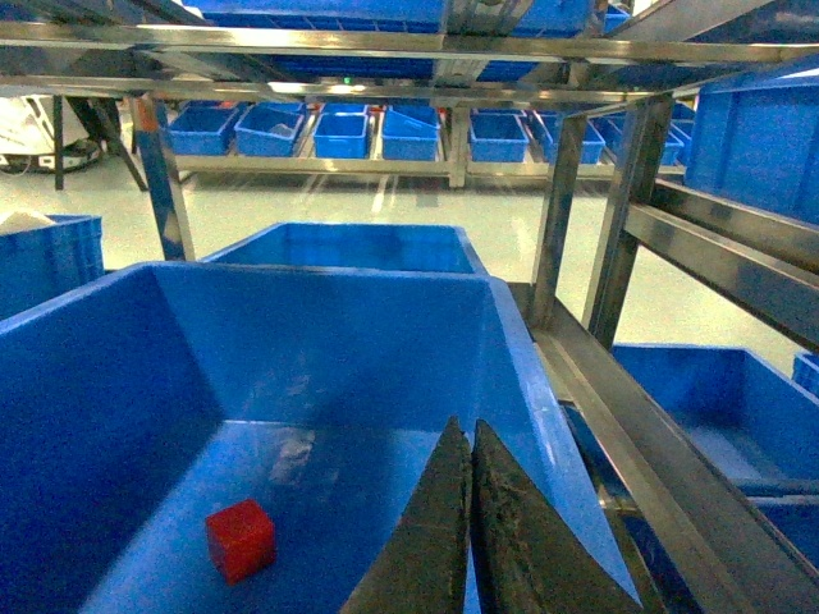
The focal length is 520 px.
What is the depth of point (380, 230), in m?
0.93
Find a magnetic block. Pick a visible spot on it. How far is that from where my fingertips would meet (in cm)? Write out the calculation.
Where the fingertips would meet: pixel (465, 434), depth ≈ 10.1 cm
Magnetic block: pixel (241, 541), depth ≈ 35.1 cm
Forward = object depth − fingertip depth = 35.1 − 10.1 = 25.0 cm
Right of the fingertips ≈ -13.1 cm
Down from the fingertips ≈ 13.1 cm
Total distance = √(forward² + right² + down²) = √(25.0² + (-13.1)² + 13.1²) = 31.1 cm
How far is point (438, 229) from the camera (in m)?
0.93
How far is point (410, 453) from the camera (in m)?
0.51
